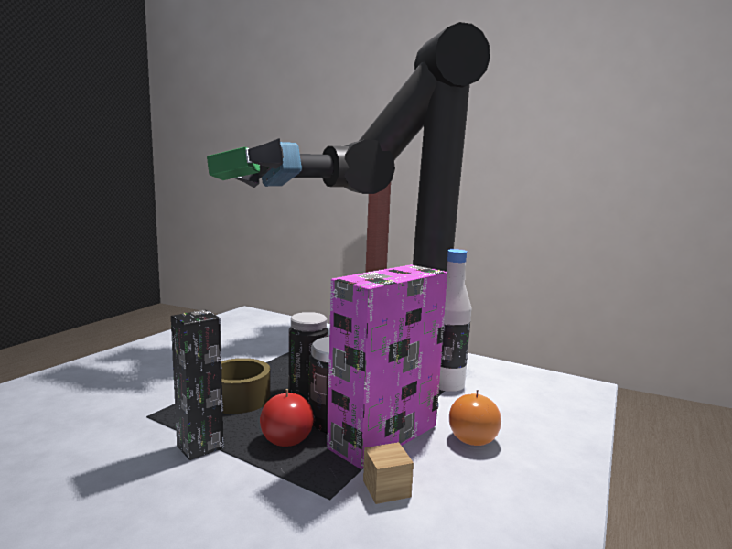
* **the spot at pixel (102, 457) depth from viewpoint (inches):** 23.3
* **farther item, the jar at (301, 349) vs the block at (388, 472):** jar
* **measured depth of the spot at pixel (576, 430) (inches):** 27.5
* **depth to the box at (198, 382) (inches):** 22.7
* **the spot at pixel (510, 133) camera depth (inches):** 108.6
* **depth at the spot at pixel (482, 369) (inches):** 35.7
* **depth to the spot at pixel (24, 382) (inches):** 30.7
